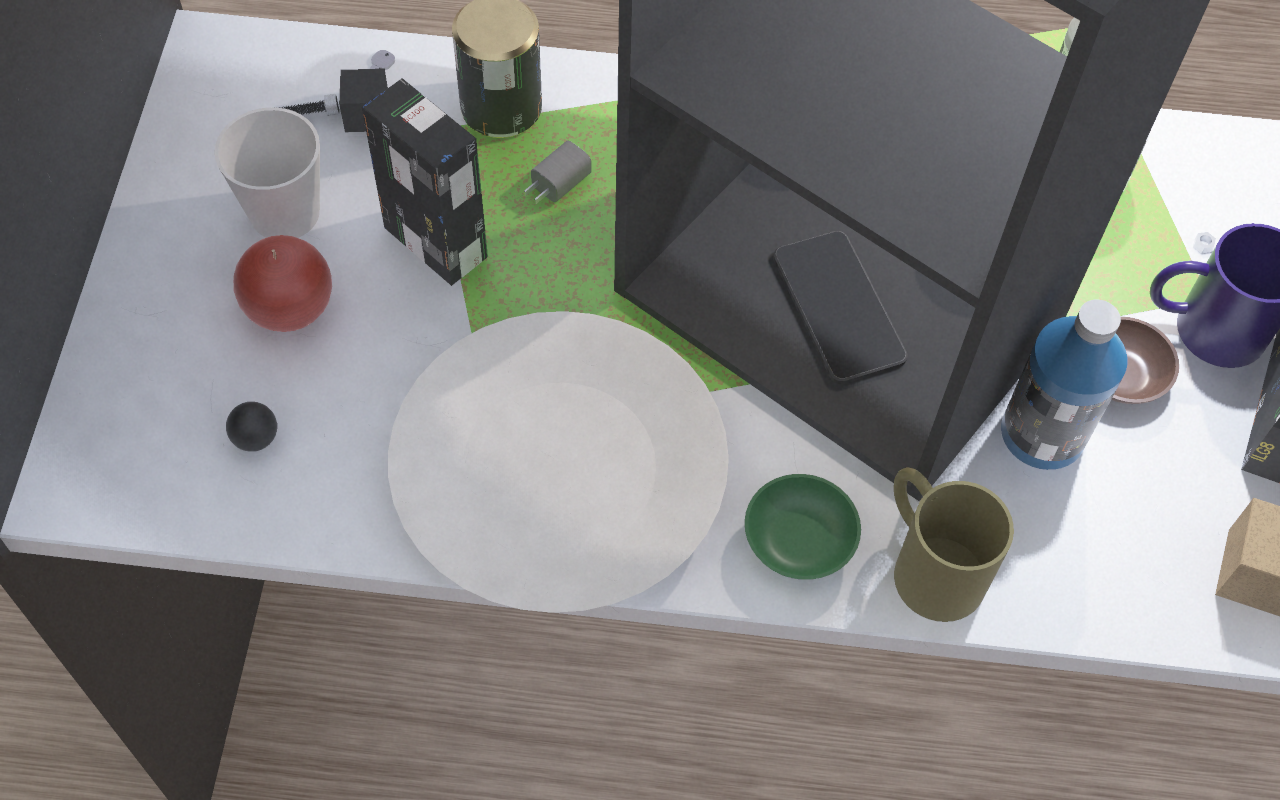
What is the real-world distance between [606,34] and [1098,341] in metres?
1.535

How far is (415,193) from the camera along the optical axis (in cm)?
132.5

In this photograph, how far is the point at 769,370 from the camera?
4.444 ft

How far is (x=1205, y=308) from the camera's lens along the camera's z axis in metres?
1.342

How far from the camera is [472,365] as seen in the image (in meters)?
1.344

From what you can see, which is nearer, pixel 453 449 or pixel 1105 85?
pixel 1105 85

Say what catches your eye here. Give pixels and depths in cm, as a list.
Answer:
- plug [560, 172]: 143.0 cm
- mug [955, 537]: 128.4 cm

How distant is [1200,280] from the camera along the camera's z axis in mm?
1346

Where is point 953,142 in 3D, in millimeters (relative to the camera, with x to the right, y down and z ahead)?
(216, -177, 1134)

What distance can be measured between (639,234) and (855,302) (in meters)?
0.192

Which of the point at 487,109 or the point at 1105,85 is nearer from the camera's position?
the point at 1105,85

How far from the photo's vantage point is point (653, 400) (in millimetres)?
1340

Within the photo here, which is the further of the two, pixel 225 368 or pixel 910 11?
pixel 225 368

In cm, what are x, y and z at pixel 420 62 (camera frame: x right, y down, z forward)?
(-20.3, -31.2, 152.5)

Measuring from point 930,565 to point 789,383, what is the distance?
22.3cm

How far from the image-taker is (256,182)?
1.428 m

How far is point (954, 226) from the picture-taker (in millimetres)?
1099

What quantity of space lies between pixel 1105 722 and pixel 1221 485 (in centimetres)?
79.7
